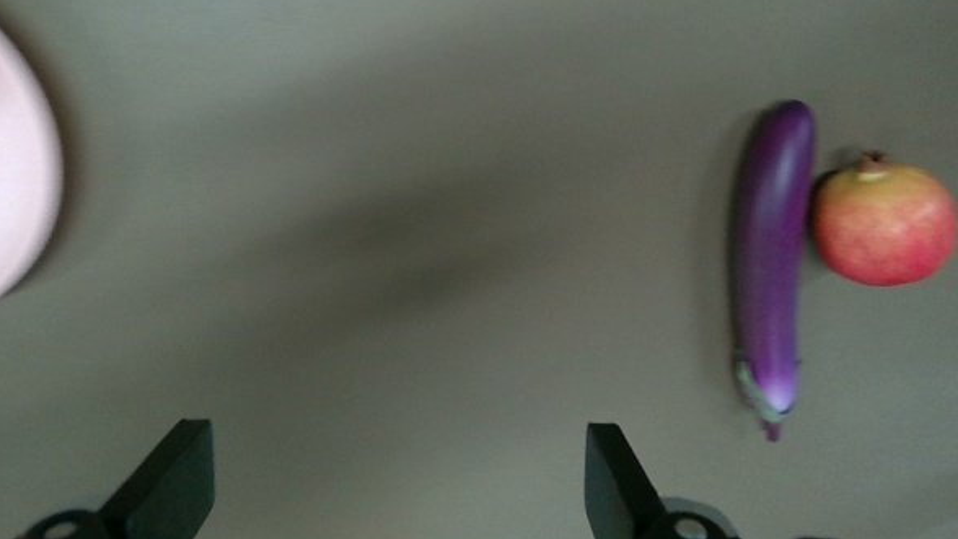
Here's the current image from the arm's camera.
Would turning the camera left reduce the error in centring the purple eggplant at 774,181? -> no
Which half of the frame is the better place to drop a tool that must not touch the purple eggplant at 774,181, left or right? -> left
